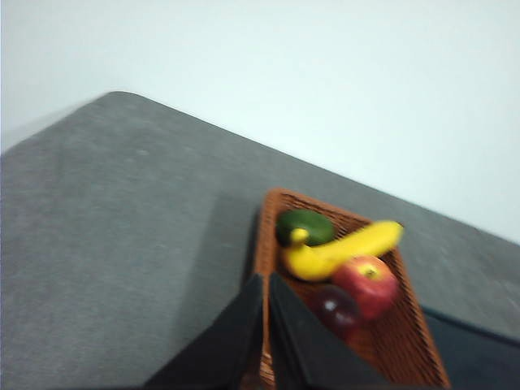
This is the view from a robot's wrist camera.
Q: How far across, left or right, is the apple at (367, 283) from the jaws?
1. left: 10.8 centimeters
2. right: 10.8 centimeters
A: 2
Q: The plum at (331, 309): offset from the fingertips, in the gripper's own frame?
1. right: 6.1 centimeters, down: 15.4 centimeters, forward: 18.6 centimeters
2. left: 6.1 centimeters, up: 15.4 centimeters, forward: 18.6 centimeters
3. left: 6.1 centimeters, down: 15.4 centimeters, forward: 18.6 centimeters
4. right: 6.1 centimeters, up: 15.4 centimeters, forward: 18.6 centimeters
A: 1
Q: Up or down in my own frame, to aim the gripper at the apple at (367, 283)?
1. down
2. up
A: 1
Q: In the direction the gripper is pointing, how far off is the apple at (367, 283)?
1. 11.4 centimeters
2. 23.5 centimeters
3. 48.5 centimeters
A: 2
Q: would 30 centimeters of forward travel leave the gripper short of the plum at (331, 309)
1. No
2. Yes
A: 1
